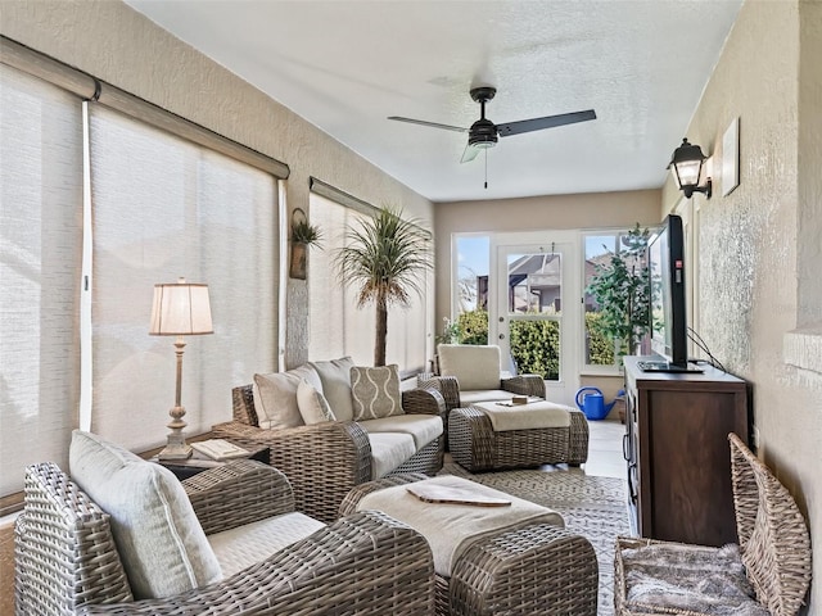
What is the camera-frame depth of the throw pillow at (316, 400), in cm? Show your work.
Opposite edges: (303, 379), (322, 423)
Physical span parallel to the image plane: about 25.6 cm
Span in the image = sqrt((322 - 303)^2 + (423 - 379)^2) = 48 px
Focal length: about 570 px
Depth = focal length * physical span / span in the image = 570 * 25.6 / 48 = 304.0 cm
